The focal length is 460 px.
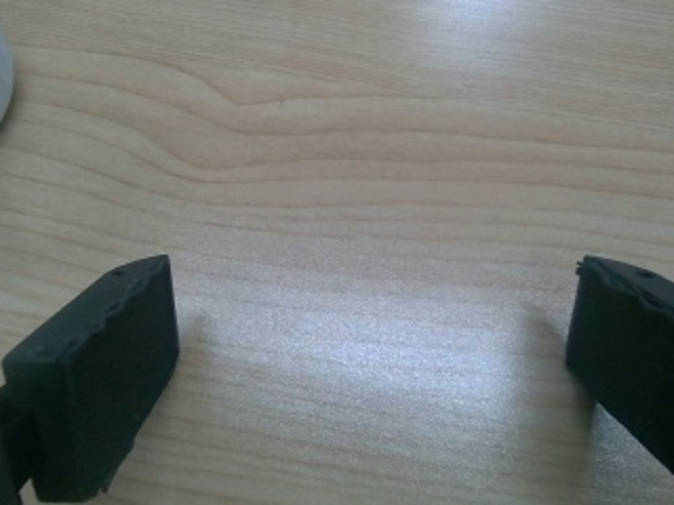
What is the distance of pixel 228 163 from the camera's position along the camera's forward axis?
0.125m

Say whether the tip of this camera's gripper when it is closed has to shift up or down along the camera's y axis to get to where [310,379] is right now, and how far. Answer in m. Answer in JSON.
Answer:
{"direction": "down", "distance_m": 0.019}

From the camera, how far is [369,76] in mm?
142

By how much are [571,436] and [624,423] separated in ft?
0.060

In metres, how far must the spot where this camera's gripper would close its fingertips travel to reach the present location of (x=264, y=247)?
0.027

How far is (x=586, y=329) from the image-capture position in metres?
0.085

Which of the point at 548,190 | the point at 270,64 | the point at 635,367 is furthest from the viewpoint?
the point at 270,64

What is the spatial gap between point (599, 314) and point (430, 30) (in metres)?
0.112

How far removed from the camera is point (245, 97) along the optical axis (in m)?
0.137

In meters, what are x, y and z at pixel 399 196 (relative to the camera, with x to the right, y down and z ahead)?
(0.016, -0.015, 0.121)

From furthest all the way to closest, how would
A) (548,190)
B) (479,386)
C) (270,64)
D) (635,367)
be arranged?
(270,64) → (548,190) → (479,386) → (635,367)

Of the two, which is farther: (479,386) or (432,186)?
(432,186)

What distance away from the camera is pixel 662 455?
0.071m

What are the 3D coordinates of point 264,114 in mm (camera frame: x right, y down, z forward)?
(-21, -40, 134)

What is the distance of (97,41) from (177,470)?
0.445 ft

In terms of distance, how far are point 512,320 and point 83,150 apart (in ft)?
0.401

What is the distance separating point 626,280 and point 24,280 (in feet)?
0.418

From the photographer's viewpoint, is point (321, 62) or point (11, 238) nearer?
point (11, 238)

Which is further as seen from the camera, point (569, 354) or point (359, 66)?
point (359, 66)

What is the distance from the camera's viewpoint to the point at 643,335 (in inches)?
2.83

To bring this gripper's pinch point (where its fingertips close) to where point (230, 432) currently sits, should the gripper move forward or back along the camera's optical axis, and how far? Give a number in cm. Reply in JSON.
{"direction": "back", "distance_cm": 1.9}

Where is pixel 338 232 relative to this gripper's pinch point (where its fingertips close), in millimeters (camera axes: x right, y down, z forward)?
(-7, -14, 3)

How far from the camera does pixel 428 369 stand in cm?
10.0

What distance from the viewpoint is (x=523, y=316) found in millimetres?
106

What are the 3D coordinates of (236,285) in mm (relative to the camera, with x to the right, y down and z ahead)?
(-24, 8, 109)

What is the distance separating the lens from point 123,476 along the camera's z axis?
89 mm

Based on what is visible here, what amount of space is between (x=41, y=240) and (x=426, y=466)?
0.105m
